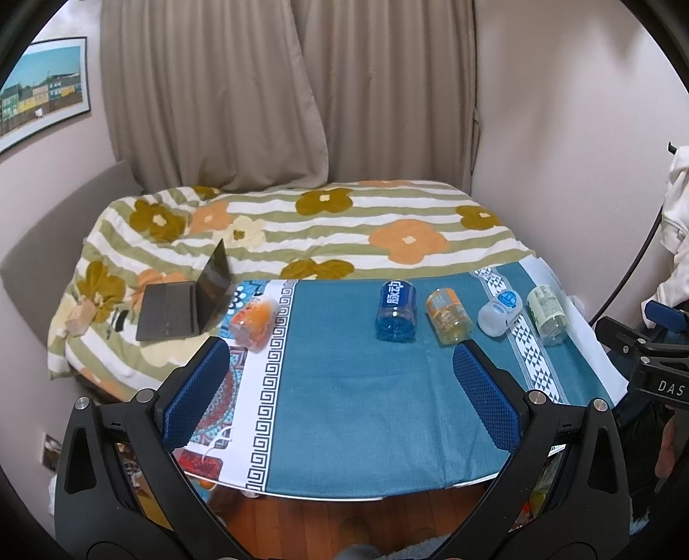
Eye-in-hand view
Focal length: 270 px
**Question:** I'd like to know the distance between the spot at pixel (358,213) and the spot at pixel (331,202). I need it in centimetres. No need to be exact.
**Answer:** 15

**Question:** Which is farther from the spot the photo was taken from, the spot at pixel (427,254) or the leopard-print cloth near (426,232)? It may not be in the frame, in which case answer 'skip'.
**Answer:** skip

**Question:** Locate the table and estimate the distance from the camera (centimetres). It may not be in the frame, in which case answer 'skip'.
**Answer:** (366,414), 32cm

